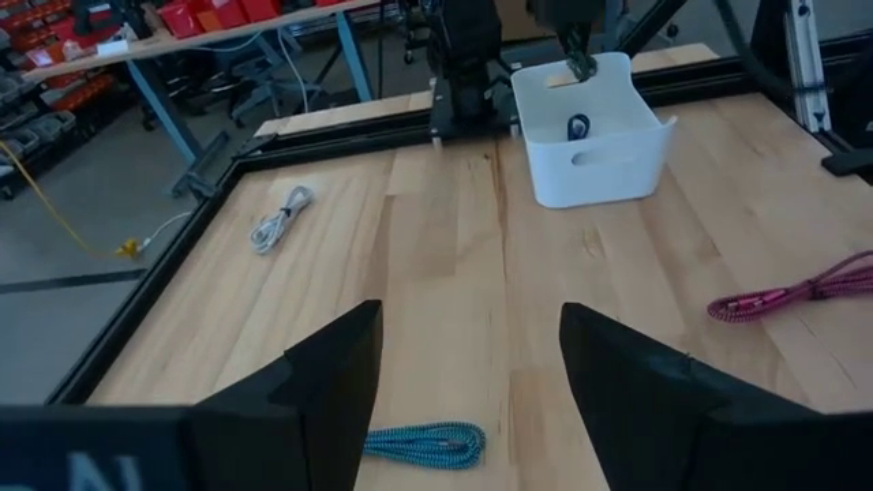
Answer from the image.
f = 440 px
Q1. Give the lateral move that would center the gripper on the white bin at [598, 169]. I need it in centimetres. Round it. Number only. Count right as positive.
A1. 14

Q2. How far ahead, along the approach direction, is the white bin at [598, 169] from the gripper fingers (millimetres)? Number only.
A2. 332

